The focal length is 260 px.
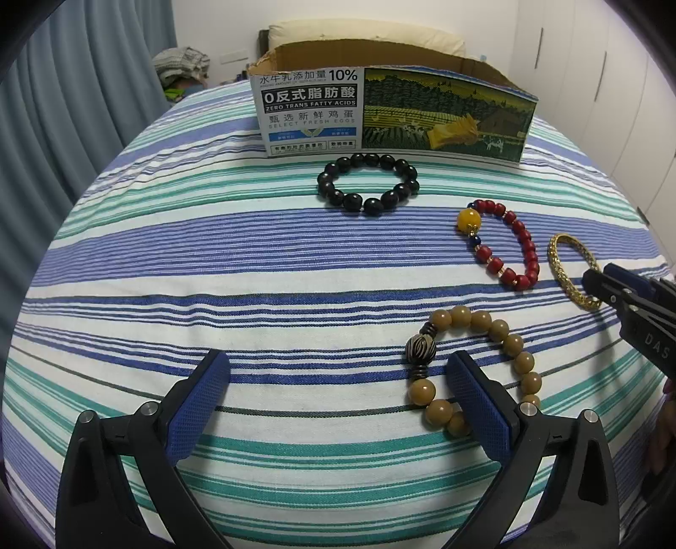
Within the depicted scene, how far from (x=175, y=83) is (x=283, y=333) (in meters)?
2.318

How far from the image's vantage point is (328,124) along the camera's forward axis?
0.626ft

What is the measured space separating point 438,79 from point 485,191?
0.102 meters

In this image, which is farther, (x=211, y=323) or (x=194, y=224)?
(x=194, y=224)

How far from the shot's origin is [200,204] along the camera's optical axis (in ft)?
0.578

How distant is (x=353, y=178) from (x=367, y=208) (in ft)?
0.138

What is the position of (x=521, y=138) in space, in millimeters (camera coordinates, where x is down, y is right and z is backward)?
(-147, 195, -191)

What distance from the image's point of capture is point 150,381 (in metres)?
0.100

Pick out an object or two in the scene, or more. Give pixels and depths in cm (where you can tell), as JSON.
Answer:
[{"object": "tan bead bracelet", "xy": [481, 322]}, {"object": "cardboard box", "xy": [393, 114], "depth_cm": 18.3}, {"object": "striped bedspread", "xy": [253, 262], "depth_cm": 14.2}]

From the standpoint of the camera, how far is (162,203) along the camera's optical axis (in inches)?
7.16

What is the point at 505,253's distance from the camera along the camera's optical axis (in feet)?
0.473

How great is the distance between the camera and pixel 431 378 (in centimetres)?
10.4

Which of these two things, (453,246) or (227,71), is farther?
(227,71)

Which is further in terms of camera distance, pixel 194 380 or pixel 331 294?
pixel 331 294

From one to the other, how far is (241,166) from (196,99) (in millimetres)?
428

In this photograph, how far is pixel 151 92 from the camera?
1007 mm

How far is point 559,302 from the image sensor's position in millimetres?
121

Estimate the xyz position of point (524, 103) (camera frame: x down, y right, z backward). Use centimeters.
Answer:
(-17.0, 18.2, -15.6)
